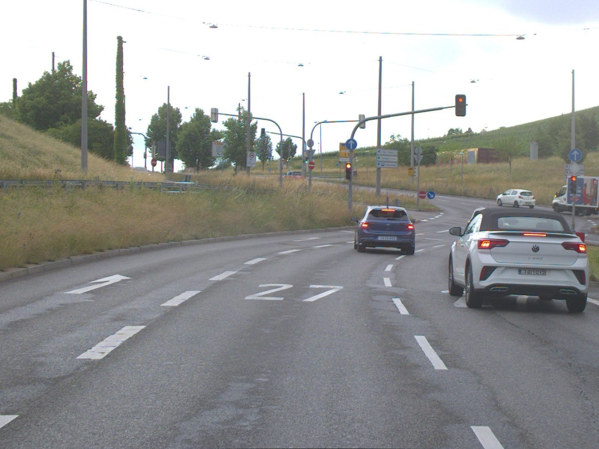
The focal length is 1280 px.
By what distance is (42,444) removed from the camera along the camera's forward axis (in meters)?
7.98

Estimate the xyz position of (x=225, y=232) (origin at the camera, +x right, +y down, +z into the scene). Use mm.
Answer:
(-2551, 279, 44145)

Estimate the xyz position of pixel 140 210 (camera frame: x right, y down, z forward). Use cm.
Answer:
(-467, -42, 3768)

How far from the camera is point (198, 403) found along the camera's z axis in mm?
9656

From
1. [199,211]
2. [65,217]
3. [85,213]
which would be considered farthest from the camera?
[199,211]

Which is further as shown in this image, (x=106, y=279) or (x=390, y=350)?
(x=106, y=279)

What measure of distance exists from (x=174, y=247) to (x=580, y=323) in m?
19.4

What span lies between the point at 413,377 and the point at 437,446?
3.24 m

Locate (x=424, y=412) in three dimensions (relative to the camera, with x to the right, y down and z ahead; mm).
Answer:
(912, 1360, 9343)

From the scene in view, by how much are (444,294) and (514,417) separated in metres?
13.5

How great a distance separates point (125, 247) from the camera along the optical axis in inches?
1262

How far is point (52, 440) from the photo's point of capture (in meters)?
8.10

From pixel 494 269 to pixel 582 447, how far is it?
10053mm

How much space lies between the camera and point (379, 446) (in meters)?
8.15

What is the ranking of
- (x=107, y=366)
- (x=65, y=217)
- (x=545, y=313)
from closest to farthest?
(x=107, y=366), (x=545, y=313), (x=65, y=217)

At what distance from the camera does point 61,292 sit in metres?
19.9

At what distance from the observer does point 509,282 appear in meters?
18.2

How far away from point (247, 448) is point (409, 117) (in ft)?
185

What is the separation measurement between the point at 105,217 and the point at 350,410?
2242 cm

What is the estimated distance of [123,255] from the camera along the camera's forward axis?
30.4 meters

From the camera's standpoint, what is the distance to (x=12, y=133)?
76079 mm

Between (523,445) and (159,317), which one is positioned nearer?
(523,445)

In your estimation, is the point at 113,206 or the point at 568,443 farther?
the point at 113,206
